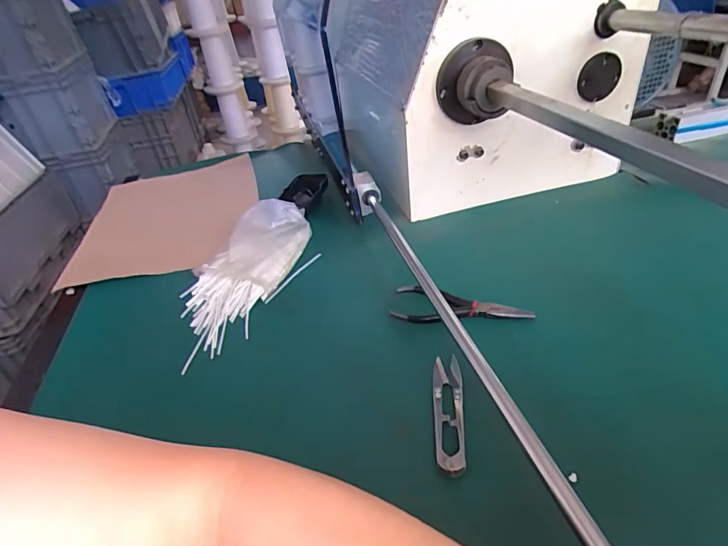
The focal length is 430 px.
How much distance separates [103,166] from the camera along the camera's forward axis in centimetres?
166.3

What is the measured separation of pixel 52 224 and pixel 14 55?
54.1 centimetres

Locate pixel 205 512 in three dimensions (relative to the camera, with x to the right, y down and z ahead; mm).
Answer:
(-70, 106, 190)

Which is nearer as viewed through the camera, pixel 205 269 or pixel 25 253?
pixel 205 269

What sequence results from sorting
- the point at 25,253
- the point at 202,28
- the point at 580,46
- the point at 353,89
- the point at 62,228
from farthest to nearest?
the point at 202,28
the point at 62,228
the point at 25,253
the point at 353,89
the point at 580,46

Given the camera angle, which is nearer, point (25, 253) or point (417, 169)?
point (417, 169)

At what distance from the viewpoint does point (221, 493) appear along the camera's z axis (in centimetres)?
19.6

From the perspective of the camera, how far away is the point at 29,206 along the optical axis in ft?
4.703

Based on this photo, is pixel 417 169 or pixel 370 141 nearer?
pixel 417 169

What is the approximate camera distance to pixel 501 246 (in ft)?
1.766

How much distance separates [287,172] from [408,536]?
72.5 cm

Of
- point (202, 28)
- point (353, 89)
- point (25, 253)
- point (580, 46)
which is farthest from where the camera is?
point (202, 28)

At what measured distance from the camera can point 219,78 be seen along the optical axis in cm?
231.6

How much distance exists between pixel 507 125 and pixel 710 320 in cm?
29.5

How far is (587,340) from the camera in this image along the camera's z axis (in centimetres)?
46.0

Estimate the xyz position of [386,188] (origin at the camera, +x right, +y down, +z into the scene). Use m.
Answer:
(0.036, -0.137, 0.699)

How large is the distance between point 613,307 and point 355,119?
610mm

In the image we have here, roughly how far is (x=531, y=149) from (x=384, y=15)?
27.2 cm

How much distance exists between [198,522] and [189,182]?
0.703 metres

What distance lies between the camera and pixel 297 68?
2.277 metres

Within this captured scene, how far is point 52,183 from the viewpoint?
5.085 ft

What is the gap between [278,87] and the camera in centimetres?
243.1

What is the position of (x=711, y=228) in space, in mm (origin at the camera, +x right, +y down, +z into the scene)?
(362, -46, 446)
